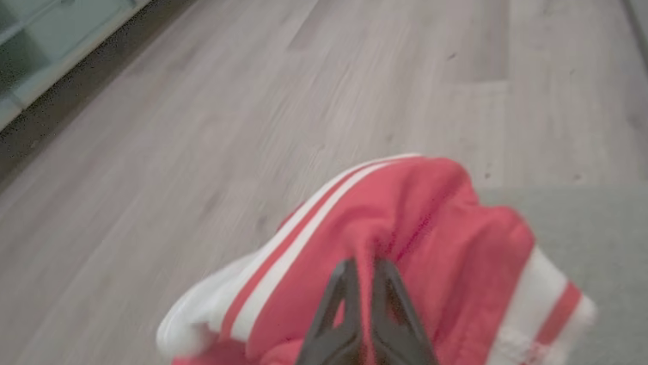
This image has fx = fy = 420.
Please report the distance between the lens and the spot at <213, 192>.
About 105.4 centimetres.
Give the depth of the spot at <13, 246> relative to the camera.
About 115.8 centimetres.
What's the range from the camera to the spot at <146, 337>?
About 78.6 centimetres.
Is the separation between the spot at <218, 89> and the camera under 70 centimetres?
No.
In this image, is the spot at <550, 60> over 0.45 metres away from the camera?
Yes.
